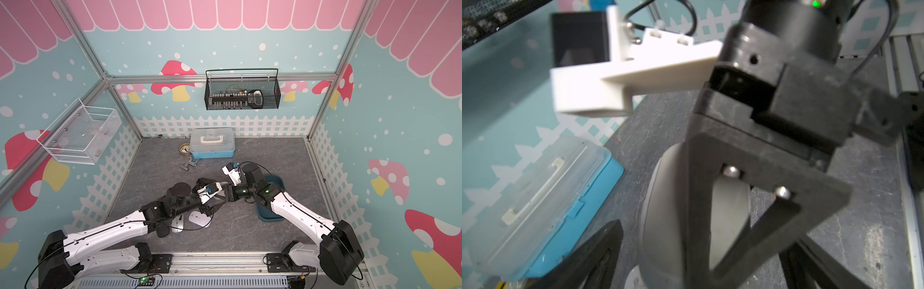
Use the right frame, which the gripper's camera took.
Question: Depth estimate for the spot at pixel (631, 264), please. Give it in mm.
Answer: About 303 mm.

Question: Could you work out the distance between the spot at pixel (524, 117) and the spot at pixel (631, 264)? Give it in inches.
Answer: 17.5 in

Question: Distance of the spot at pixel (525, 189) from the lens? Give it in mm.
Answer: Looks like 331 mm.

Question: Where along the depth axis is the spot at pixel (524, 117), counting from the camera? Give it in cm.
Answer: About 42.2 cm.

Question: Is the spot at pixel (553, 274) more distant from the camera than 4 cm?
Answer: yes

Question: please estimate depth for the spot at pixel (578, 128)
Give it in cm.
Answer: Around 52.7 cm.

